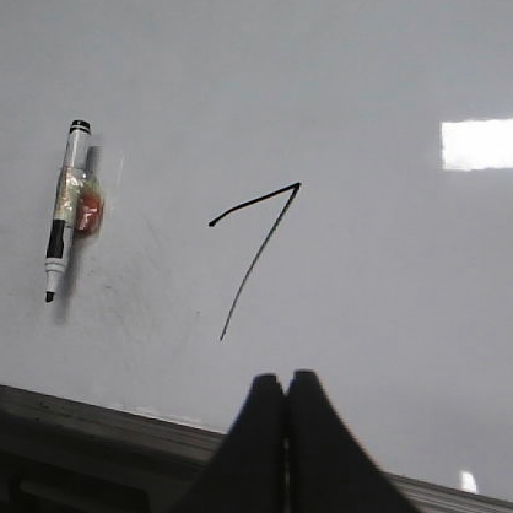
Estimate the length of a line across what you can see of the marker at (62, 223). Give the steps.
Real size ≈ 13.6 cm
Endpoints: (49, 301), (81, 120)
Size in pixels = √((81 − 49)² + (301 − 120)²) = 184 px
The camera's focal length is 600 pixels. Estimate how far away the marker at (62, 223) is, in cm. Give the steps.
Depth = focal length × real size / size in pixels = 600 × 13.6 / 184 = 44.3 cm
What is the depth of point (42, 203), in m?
0.473
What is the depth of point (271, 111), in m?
0.413
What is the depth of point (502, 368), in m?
0.305
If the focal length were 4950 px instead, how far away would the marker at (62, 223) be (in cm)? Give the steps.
Depth = focal length × real size / size in pixels = 4950 × 13.6 / 184 = 365.9 cm
